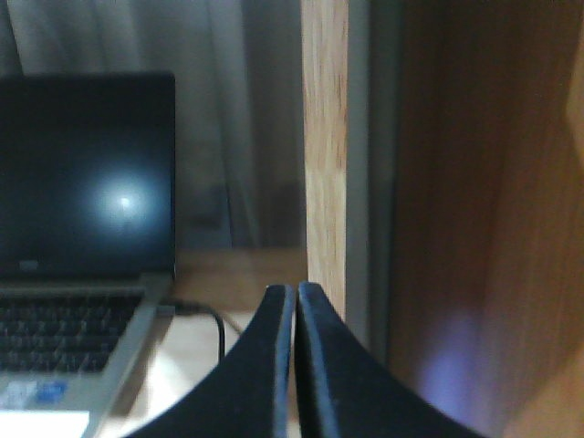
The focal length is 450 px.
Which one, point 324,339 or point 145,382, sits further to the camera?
point 145,382

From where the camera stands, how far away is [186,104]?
0.555 meters

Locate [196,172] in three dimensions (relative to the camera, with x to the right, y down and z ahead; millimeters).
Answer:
(-122, -41, 585)

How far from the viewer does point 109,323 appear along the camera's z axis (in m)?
0.396

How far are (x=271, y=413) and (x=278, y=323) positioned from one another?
0.099 ft

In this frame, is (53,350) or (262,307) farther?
(53,350)

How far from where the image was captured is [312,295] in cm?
10.7

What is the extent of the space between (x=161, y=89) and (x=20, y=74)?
0.188 m

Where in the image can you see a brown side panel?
(483, 209)

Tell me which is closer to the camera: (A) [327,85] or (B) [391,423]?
(B) [391,423]

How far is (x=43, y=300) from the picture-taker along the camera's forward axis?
1.404 ft

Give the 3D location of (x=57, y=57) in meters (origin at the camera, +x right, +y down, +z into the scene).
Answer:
(-0.273, -0.172, 0.532)

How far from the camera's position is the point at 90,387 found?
0.328m

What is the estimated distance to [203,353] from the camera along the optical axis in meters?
0.373

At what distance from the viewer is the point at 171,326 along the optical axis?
404 millimetres

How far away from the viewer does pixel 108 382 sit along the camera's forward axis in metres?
0.335

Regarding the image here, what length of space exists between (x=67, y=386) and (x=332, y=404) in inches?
12.90

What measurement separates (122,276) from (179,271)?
58 mm
